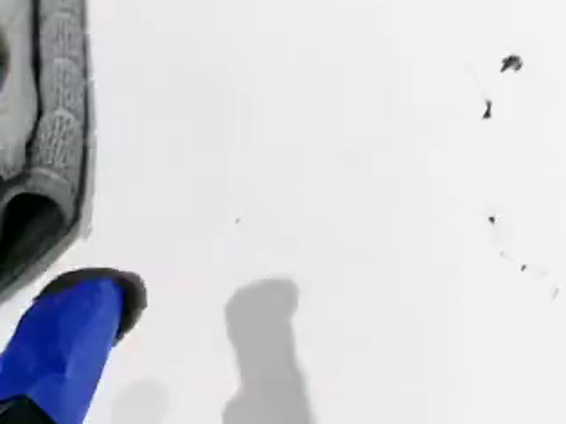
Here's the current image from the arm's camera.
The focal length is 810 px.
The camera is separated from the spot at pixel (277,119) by 18.6 cm.
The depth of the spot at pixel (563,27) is 13.9 cm.
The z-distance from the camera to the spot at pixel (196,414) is 16.9 cm.
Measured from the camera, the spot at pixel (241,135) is 19.4 cm away.
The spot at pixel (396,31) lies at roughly 16.7 cm from the camera.
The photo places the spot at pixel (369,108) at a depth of 16.5 cm.
